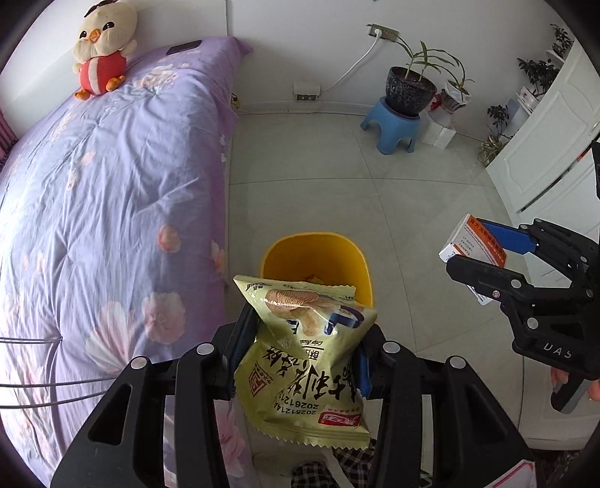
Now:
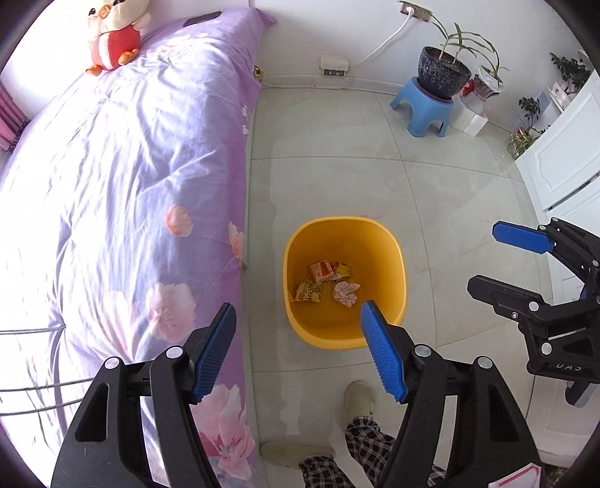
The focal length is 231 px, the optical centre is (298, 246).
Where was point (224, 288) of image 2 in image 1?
[208, 296]
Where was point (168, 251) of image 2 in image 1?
[160, 264]
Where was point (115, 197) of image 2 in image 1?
[110, 218]
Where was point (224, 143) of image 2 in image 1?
[205, 171]
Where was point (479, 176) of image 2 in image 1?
[449, 187]
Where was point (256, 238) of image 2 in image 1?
[236, 259]
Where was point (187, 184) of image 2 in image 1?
[175, 207]
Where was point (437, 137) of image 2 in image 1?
[406, 153]
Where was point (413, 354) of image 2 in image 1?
on the gripper
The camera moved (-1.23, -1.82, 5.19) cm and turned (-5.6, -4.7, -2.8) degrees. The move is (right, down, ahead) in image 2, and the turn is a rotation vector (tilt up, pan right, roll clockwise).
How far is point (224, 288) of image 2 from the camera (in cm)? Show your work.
Same point in image 1: (208, 296)
Lens distortion: too large to triangulate
Depth ≈ 31.0 cm
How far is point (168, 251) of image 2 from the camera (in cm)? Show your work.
Same point in image 1: (160, 264)
Lens distortion: too large to triangulate
Depth ≈ 26.0 cm
